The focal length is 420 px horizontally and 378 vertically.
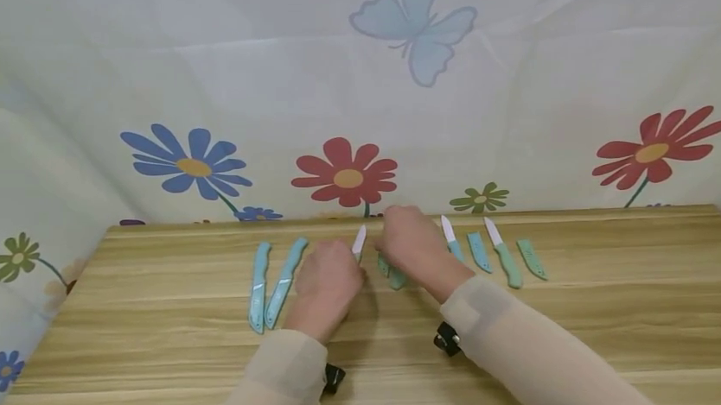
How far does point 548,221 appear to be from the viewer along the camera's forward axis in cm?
66.1

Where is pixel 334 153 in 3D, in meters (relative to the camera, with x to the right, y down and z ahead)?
(-0.034, -0.072, 0.576)

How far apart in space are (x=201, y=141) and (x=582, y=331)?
1.817ft

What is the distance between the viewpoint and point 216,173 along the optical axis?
0.612m

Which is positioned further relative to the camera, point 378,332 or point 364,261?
point 364,261

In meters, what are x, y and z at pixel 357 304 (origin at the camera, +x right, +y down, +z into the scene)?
(-0.005, 0.156, 0.577)

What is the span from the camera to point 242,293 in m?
0.604

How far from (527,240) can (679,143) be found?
246 mm

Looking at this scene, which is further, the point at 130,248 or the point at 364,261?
the point at 130,248

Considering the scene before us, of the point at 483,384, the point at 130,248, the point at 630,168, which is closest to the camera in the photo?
the point at 483,384

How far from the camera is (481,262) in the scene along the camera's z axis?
60.4 centimetres

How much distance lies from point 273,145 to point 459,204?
0.300 m

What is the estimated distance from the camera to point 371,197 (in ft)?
2.144

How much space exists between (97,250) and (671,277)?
34.20 inches

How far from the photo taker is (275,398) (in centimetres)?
37.8

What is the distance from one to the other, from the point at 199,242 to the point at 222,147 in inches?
8.32

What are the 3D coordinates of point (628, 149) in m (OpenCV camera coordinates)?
(0.369, -0.081, 0.564)

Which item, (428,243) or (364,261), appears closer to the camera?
(428,243)

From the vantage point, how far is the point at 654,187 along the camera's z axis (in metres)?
0.643

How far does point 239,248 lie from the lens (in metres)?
0.673

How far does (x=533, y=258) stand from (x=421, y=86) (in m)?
0.319

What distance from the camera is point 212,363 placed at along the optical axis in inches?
20.94

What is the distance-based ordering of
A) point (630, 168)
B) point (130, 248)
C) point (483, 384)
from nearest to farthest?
point (483, 384), point (630, 168), point (130, 248)
